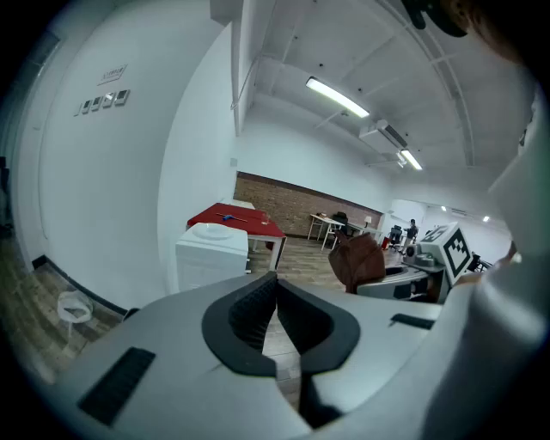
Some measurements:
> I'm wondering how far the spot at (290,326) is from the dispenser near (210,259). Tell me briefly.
approx 0.44 metres
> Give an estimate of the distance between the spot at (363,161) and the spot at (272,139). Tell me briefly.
Estimated: 2.82 metres.
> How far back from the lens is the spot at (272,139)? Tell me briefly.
Close to 2.75 metres.
